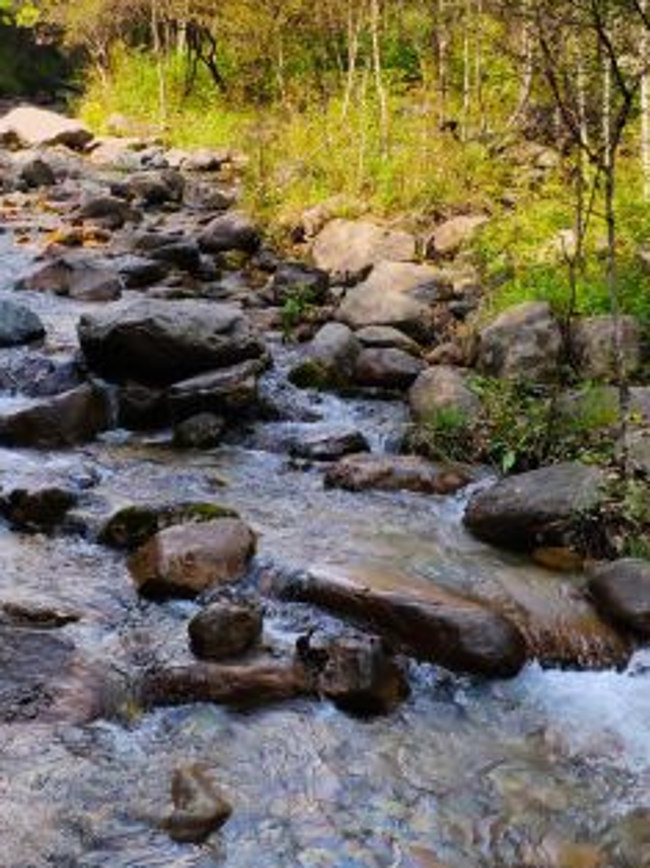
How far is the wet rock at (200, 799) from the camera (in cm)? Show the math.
Endpoints: (196, 764), (196, 843)
Real size ~ 31.5 cm
Size in pixels = 843 - 764 = 79 px
Focal length ~ 1200 px
Distance = focal length * real size / size in pixels = 1200 * 31.5 / 79 = 478.5 cm
